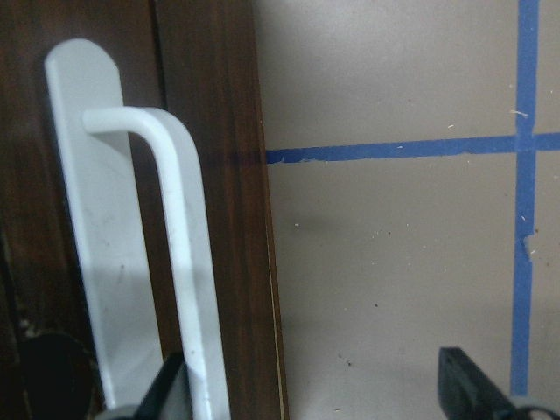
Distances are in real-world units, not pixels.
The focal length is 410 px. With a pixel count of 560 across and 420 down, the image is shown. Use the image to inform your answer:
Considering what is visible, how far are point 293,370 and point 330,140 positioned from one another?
0.176 m

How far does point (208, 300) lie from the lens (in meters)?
0.131

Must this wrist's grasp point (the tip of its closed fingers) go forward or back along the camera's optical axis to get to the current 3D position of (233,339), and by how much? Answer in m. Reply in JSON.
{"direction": "forward", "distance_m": 0.066}

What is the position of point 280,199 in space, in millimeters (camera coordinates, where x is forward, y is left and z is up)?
(288, 1, 9)

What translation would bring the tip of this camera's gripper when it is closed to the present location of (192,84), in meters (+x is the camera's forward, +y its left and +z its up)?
(0.031, 0.054, 0.118)

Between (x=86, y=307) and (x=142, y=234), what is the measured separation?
0.031 meters

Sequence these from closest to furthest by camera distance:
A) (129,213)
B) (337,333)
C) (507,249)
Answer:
(129,213) → (507,249) → (337,333)

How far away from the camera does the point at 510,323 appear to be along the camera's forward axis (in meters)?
0.253

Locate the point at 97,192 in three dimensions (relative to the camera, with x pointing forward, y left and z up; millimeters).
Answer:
(130, 59, 6)

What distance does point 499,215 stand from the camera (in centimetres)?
24.4

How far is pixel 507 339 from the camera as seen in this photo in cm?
25.5

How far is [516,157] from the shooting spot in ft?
0.770

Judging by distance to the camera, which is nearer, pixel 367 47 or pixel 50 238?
pixel 50 238

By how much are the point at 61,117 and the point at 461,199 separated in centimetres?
21.9

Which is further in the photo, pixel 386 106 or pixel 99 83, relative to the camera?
pixel 386 106

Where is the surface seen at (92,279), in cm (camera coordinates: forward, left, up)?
(12.9, 6.0, -2.2)

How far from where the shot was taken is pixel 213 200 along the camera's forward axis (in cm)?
20.6

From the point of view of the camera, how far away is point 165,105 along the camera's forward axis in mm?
170

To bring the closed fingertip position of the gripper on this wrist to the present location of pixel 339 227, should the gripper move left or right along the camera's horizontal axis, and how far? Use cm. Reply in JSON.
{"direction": "right", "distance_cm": 2.7}

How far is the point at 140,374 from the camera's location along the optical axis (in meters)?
0.145

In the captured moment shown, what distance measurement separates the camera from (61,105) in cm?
12.0

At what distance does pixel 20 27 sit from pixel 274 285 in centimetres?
22.0

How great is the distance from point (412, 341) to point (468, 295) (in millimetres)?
50

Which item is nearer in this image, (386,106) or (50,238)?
(50,238)

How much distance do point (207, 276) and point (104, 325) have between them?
38 mm

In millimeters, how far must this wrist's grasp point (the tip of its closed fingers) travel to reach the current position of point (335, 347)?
145

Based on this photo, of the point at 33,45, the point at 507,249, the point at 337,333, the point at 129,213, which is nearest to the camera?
the point at 33,45
